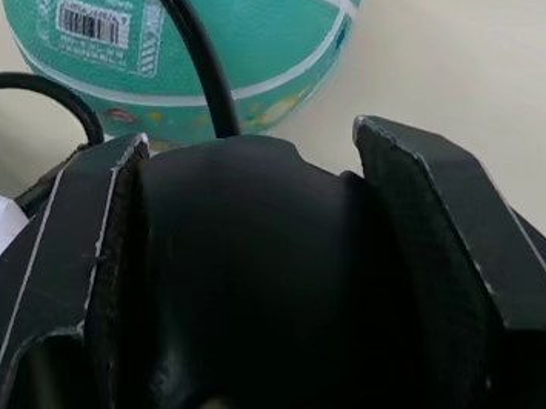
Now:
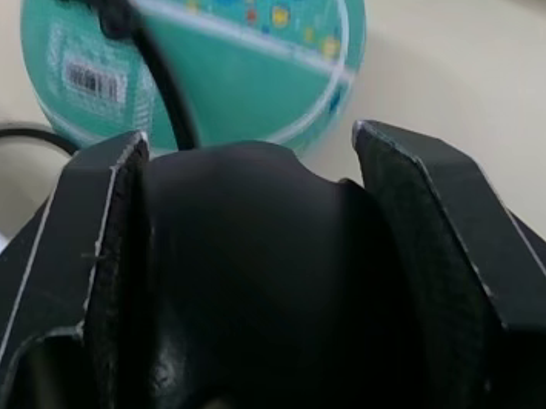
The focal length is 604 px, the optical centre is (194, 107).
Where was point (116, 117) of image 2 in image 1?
[117, 65]
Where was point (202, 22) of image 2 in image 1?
out of view
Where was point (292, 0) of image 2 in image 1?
out of view
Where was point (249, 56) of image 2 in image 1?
out of view
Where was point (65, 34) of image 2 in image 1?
out of view
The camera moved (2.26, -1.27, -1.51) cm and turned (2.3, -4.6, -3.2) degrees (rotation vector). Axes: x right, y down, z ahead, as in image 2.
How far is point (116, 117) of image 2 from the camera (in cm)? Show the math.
Match in image 1: (117, 65)
Lens distortion: small
With the camera's turn undone = (117, 65) rotated by (-2.3, 4.6, 3.2) degrees = (168, 87)
Parallax in x = 168 - 116 = 52 px
Pixels from centre = 168 - 194 = -26 px
Depth = (focal length · move right - pixels from centre · move ahead) / parallax = (604 · 2.26 - (-26) · (-1.51)) / 52 = (1365.04 - 39.26) / 52 = 1325.78 / 52 = 25.5 cm
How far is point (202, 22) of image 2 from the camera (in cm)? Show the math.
Match in image 1: out of view, so can't triangulate
Estimated depth ≈ 23.5 cm
